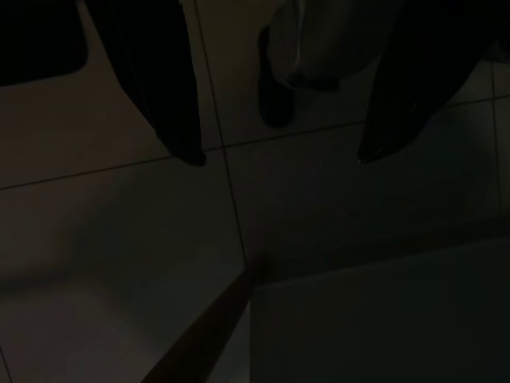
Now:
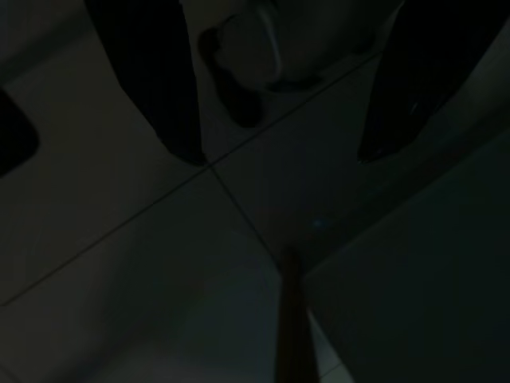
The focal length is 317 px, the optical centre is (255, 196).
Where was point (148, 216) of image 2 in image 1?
[148, 170]
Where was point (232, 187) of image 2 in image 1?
[234, 176]
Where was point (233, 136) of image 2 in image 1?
[255, 129]
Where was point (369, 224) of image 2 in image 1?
[348, 265]
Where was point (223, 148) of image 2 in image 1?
[241, 136]
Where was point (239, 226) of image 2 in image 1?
[226, 215]
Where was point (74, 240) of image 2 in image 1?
[74, 163]
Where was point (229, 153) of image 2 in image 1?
[244, 143]
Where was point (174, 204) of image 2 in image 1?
[175, 169]
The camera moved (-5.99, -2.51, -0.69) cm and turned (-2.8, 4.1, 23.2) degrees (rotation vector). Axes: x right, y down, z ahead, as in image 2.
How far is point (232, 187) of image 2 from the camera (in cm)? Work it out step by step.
In image 1: (234, 176)
Lens distortion: small
With the camera's turn undone = (234, 176) rotated by (2.8, -4.1, -23.2) degrees = (202, 175)
Shift in x = 202 − 232 = -30 px
Pixels from centre = 202 − 255 = -53 px
Depth = (focal length × move right − pixels from centre × move ahead) / shift = (317 × (-5.99) − (-53) × (-0.69)) / (-30) = (-1898.83 − 36.57) / (-30) = -1935.4 / (-30) = 64.5 cm
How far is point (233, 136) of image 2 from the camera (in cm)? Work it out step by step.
In image 1: (255, 129)
Lens distortion: small
With the camera's turn undone = (255, 129) rotated by (2.8, -4.1, -23.2) degrees = (203, 123)
Shift in x = 203 − 233 = -30 px
Pixels from centre = 203 − 255 = -52 px
Depth = (focal length × move right − pixels from centre × move ahead) / shift = (317 × (-5.99) − (-52) × (-0.69)) / (-30) = (-1898.83 − 35.88) / (-30) = -1934.71 / (-30) = 64.5 cm
